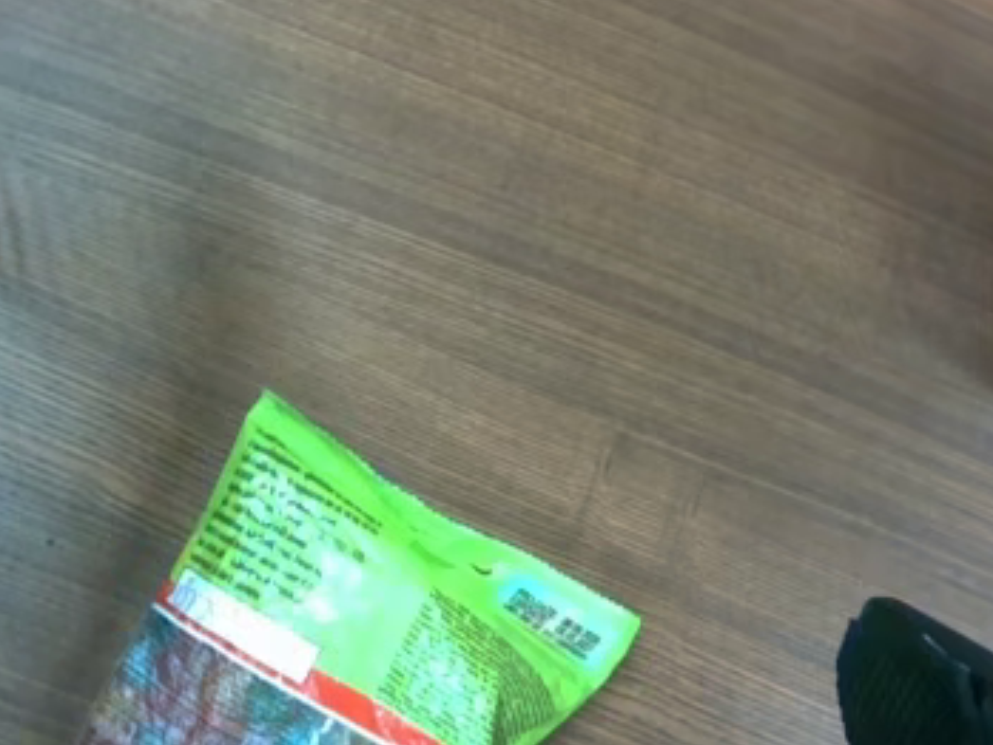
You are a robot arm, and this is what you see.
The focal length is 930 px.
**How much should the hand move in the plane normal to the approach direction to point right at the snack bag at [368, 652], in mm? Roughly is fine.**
4 millimeters left / 132 millimeters down

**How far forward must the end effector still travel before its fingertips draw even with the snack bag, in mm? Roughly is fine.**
130 millimeters

